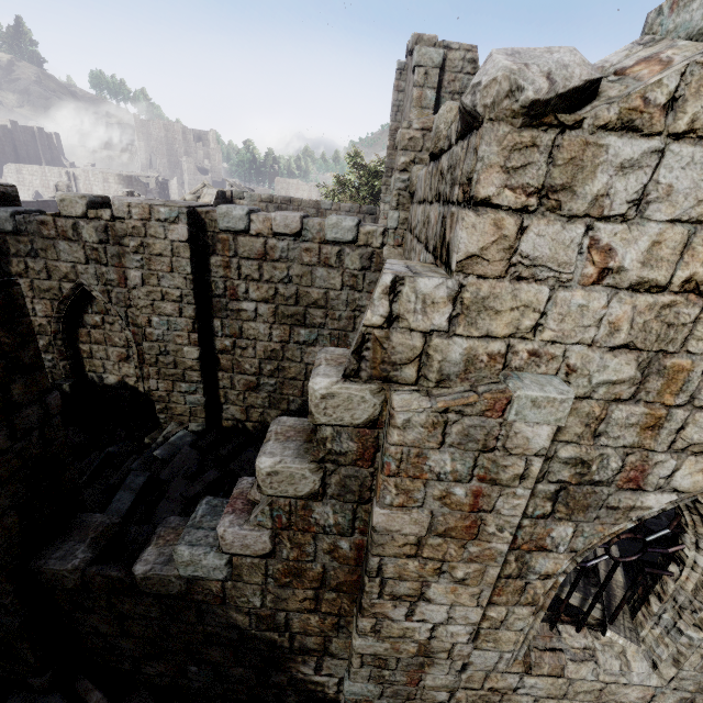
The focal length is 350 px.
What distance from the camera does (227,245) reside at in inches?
296

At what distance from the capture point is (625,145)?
2207mm

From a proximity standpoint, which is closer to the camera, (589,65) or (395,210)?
(589,65)

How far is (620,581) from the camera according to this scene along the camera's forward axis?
568 cm

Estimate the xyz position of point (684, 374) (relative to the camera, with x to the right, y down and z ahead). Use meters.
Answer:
(2.70, 0.18, 2.85)

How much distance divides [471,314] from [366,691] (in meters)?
4.84

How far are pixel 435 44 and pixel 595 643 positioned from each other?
13.0m

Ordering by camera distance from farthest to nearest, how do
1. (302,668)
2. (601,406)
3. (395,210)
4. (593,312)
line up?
(395,210), (302,668), (601,406), (593,312)

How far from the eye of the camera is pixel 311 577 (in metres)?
4.06

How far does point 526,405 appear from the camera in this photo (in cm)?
262

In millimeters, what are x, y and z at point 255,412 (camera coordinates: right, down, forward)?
(-2519, 1598, 9211)

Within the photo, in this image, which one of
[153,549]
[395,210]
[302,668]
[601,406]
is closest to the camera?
[601,406]

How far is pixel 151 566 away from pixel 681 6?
6.83 meters

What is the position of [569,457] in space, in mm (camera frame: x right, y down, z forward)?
(2010, 977, 3240)

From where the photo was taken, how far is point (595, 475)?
10.9 ft

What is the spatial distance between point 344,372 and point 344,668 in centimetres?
457

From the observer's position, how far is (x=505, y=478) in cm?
293

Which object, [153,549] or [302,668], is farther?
[302,668]

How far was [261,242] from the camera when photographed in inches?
293

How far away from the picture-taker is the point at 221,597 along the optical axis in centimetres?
429

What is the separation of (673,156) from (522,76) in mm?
1127

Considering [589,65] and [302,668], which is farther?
[302,668]

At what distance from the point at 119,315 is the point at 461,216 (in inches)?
336
